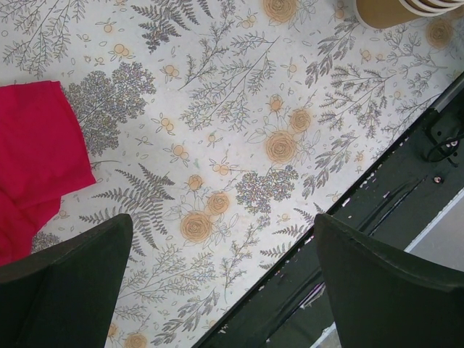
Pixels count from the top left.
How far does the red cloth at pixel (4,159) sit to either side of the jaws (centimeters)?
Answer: Just about 24.1cm left.
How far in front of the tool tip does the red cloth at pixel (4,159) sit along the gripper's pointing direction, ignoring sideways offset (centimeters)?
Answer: 14.8cm in the pointing direction.
